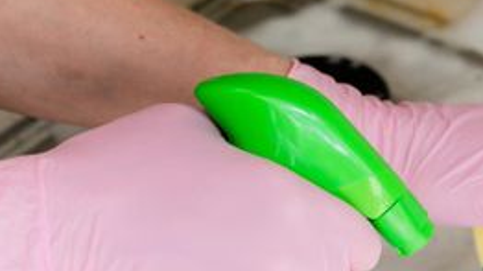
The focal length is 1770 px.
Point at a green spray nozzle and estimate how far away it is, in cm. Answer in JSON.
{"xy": [316, 150], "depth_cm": 61.9}
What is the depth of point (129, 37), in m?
0.727
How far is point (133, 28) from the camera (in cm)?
72.7
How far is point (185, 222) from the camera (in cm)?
61.8
